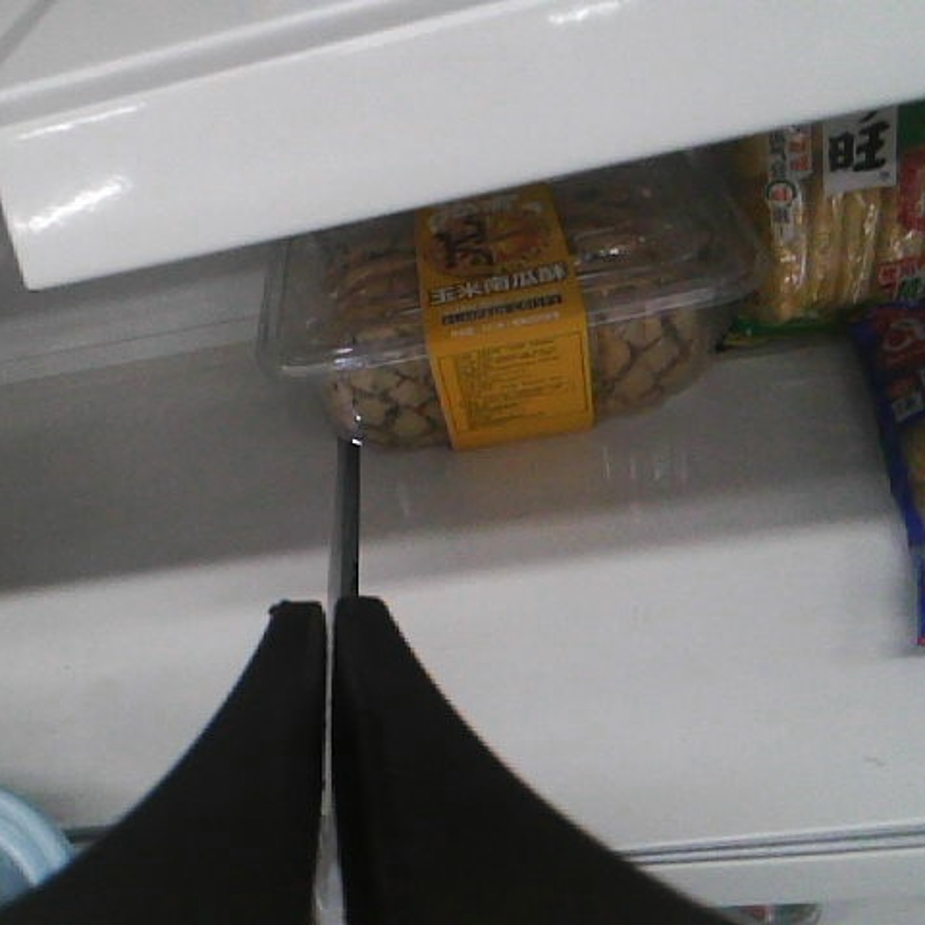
Query: To grab the blue chip bag, do I steer left or right? Answer in a sentence.
Result: I'm going with right.
Query: Distance the end effector must still advance to draw even with the blue chip bag? Tell me briefly.
Result: Approximately 13 in.
